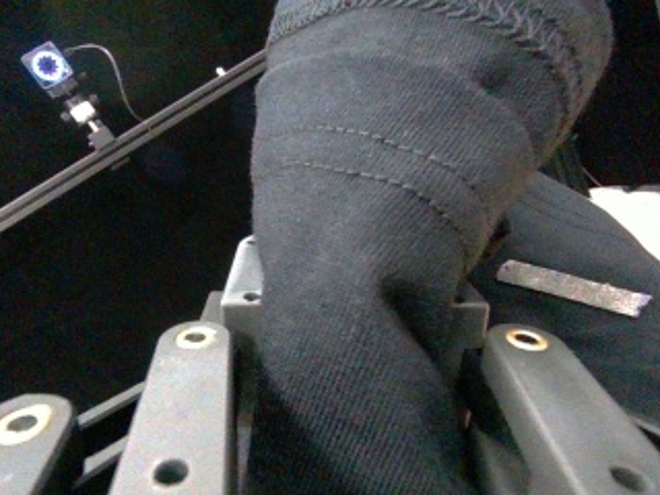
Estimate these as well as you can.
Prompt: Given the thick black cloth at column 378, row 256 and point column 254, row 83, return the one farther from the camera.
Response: It's point column 254, row 83.

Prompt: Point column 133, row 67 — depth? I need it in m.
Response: Somewhere near 0.930 m.

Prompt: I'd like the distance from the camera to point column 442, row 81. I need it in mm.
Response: I'd say 75 mm.

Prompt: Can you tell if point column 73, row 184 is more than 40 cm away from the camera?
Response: Yes

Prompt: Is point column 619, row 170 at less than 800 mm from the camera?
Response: No

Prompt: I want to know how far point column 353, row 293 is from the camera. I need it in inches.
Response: 2.7 in from the camera.

